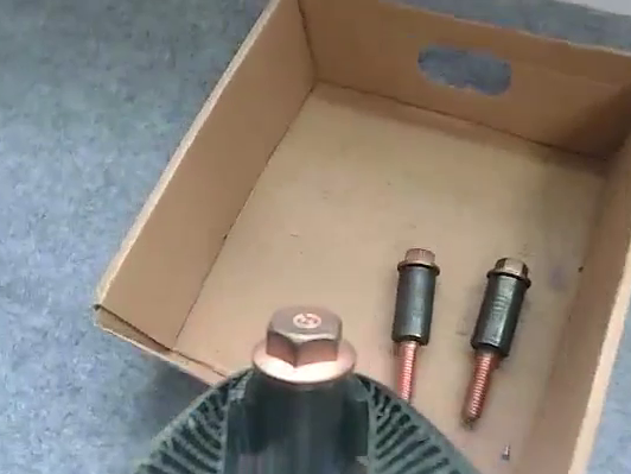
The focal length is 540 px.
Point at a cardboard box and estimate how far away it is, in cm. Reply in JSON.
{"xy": [326, 159], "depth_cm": 31.0}
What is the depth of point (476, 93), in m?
0.297
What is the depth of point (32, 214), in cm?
32.0
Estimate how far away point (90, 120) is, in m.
0.342
